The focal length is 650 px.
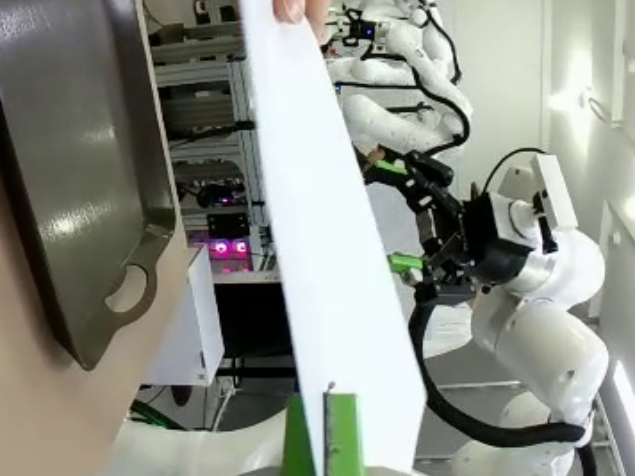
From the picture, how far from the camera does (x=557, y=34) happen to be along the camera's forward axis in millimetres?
4685

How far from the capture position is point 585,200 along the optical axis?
14.338 feet

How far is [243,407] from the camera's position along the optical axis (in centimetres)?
340.5

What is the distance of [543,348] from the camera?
66.2 centimetres

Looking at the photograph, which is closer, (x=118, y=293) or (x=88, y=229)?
(x=88, y=229)

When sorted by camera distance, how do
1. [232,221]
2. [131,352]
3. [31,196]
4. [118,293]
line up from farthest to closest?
1. [232,221]
2. [131,352]
3. [118,293]
4. [31,196]

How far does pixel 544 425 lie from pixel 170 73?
166.0 cm

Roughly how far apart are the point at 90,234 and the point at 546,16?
4.93 meters

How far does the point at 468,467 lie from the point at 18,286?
0.79 m

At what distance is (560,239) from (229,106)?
6.526 feet

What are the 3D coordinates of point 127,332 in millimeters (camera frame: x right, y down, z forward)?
(-205, 103, 673)

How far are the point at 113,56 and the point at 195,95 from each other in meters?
2.00

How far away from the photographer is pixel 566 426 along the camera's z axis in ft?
2.26

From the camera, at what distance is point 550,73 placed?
491.8 cm

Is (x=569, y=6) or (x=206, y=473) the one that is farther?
(x=569, y=6)

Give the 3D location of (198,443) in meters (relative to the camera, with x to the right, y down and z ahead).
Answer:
(-0.155, 0.270, 0.812)

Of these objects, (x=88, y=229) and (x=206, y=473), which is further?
(x=206, y=473)

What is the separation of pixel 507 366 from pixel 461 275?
0.17 m

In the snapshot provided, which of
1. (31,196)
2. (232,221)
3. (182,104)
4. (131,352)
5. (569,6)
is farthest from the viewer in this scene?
(569,6)

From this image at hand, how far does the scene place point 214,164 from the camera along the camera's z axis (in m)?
2.58

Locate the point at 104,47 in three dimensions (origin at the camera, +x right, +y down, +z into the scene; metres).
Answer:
(-0.221, -0.198, 0.625)

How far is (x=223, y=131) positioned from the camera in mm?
2140

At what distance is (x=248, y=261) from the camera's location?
2.67 metres
